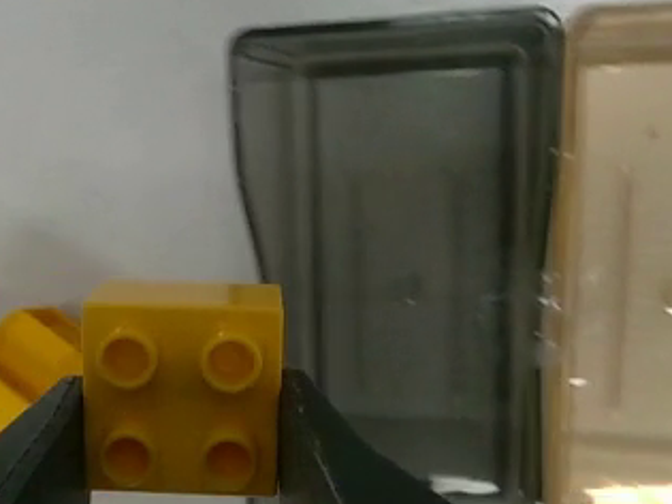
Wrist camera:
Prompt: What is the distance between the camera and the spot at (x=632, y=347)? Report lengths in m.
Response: Looks like 0.276 m.

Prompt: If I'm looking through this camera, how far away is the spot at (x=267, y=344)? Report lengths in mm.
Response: Its depth is about 130 mm.

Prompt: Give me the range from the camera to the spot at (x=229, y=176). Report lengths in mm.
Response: Close to 289 mm.

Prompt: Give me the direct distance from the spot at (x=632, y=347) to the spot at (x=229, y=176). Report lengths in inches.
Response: The distance is about 5.5 in.

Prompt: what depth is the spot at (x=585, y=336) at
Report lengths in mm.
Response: Somewhere near 278 mm.

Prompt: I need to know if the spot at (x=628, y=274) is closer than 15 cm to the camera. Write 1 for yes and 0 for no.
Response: 0

